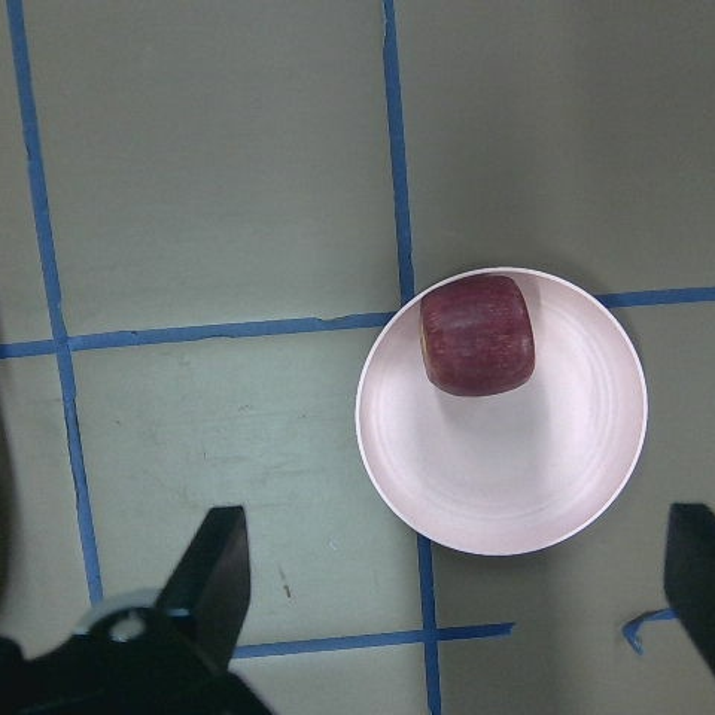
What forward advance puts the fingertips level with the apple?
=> about 248 mm
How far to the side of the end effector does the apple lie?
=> right: 25 mm
